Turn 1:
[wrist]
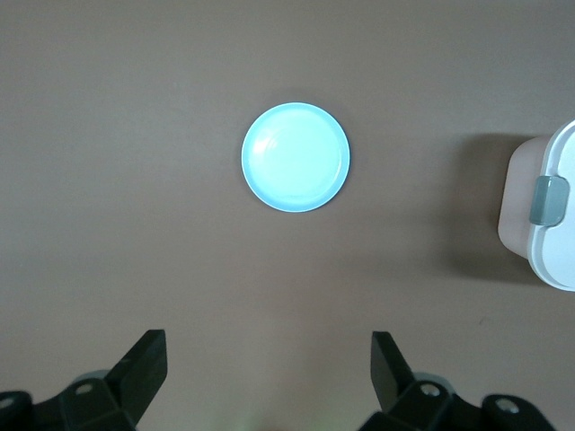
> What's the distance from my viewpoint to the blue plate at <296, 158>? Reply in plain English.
The blue plate at <296, 158> sits 60.7 cm from the camera.
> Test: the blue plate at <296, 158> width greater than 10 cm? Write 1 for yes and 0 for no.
1
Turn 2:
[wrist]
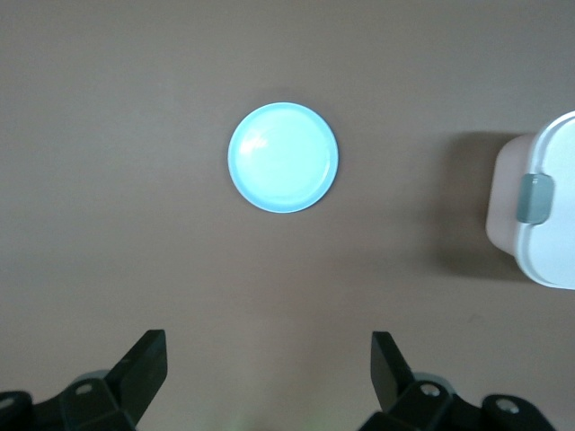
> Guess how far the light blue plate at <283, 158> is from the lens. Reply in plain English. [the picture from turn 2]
The distance from the camera to the light blue plate at <283, 158> is 60.3 cm.
